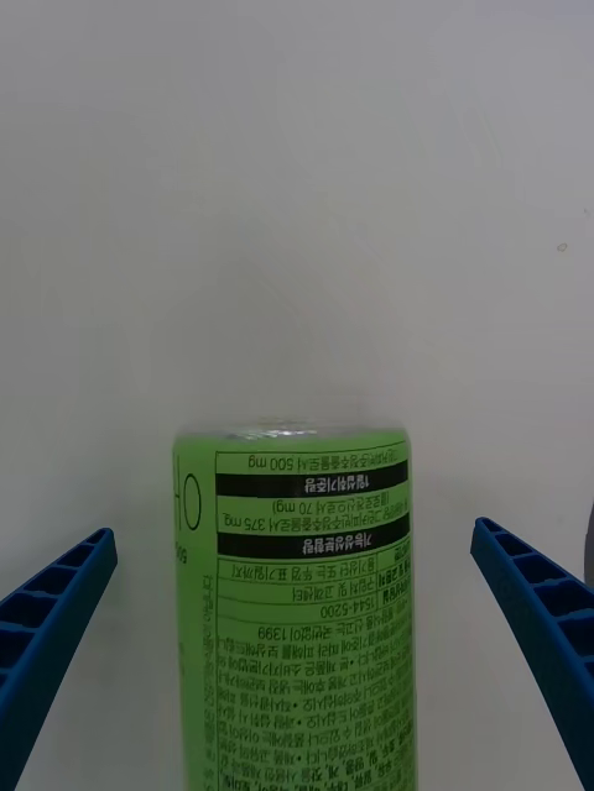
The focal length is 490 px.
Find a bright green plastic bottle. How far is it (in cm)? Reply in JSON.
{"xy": [297, 619], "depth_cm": 10.2}
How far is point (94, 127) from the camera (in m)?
0.148
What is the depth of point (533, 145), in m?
0.216
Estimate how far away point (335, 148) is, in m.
0.179
